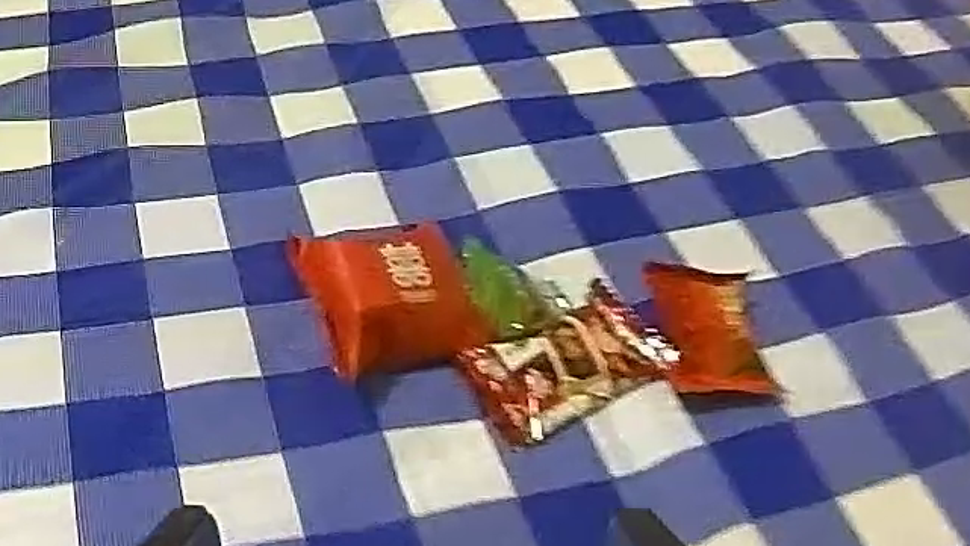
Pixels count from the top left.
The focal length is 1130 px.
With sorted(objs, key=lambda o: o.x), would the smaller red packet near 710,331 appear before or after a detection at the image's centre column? after
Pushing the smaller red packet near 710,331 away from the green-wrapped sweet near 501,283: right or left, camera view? right
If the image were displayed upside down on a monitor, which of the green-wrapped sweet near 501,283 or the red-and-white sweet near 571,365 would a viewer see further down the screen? the green-wrapped sweet
